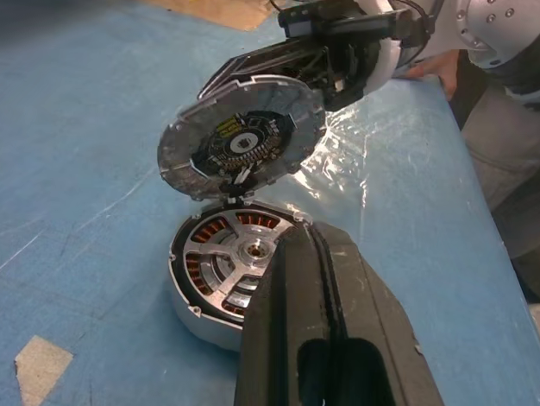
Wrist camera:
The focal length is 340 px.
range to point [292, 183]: 0.292 m
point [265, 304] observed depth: 0.066 m
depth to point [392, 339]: 0.060 m
